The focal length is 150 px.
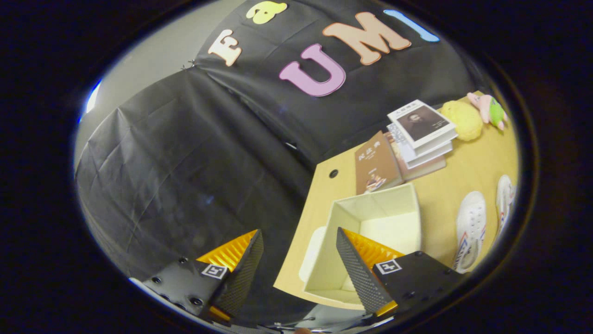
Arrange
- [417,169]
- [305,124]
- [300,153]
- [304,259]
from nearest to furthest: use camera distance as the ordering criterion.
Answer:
[417,169] < [304,259] < [305,124] < [300,153]

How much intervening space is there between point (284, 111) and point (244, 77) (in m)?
0.355

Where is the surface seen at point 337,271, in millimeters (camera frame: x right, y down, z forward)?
(89, 269, 282)

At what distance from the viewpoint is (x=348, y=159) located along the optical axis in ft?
2.379

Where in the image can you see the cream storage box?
(371, 218)

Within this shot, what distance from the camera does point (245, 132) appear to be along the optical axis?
0.779m

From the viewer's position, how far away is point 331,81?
0.610 m

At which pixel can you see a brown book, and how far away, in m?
[376, 163], 0.465 m

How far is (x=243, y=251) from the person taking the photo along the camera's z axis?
9.7 cm

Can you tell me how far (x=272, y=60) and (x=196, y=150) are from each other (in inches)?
25.51

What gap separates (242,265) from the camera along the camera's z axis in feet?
0.257

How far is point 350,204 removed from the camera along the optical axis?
1.113 ft

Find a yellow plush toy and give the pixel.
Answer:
(461, 119)

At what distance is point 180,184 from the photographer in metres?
0.497

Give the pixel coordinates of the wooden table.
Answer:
[463, 162]

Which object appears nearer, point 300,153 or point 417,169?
point 417,169

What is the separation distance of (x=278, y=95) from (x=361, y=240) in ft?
2.849

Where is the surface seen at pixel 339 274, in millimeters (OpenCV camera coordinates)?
(97, 286, 284)

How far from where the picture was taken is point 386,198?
0.899 feet

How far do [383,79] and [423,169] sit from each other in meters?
0.525

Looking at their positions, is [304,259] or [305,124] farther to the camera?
[305,124]
